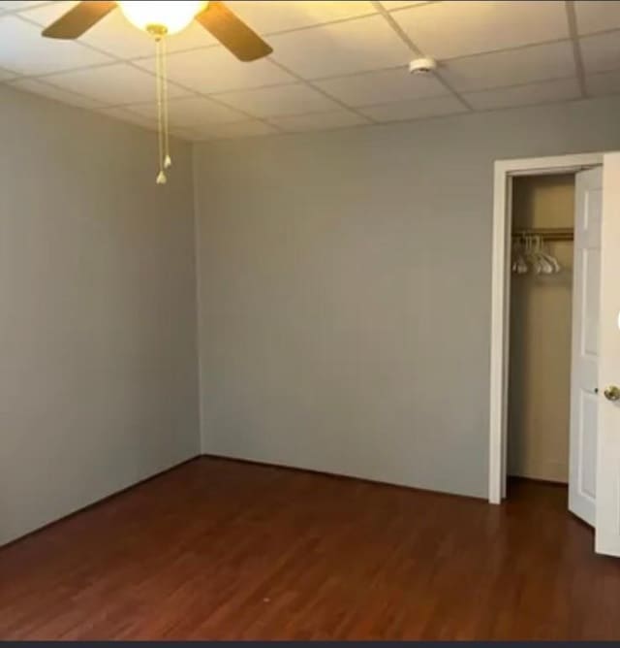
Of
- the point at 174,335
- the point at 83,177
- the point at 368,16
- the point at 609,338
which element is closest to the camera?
the point at 368,16

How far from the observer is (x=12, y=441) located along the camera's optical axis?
346 cm

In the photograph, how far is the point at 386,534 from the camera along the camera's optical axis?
363 centimetres

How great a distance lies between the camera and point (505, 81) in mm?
3279

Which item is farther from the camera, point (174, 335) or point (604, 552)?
point (174, 335)

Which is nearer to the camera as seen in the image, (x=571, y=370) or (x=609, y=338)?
(x=609, y=338)

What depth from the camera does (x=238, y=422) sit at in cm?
499

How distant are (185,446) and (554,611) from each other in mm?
3045

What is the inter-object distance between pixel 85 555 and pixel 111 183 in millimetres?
2311

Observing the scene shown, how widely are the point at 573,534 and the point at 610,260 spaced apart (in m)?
1.61

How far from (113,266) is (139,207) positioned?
0.49 metres

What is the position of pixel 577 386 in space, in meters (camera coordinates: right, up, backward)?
(1.66, -0.39, -3.80)

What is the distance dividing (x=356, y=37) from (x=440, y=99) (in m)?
1.14

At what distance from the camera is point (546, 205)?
4.30 metres

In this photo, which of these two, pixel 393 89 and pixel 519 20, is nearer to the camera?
pixel 519 20

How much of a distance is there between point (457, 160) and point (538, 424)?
1980 millimetres

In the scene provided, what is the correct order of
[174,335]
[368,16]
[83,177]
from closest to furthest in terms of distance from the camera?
[368,16] < [83,177] < [174,335]

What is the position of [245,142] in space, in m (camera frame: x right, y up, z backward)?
(-0.49, 1.40, -4.72)

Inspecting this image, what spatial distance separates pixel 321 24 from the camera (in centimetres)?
246

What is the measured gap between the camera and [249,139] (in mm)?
4699

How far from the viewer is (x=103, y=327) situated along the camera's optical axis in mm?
4074

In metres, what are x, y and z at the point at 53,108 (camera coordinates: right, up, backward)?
(-1.51, 1.27, -3.63)

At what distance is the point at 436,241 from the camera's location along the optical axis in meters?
4.13
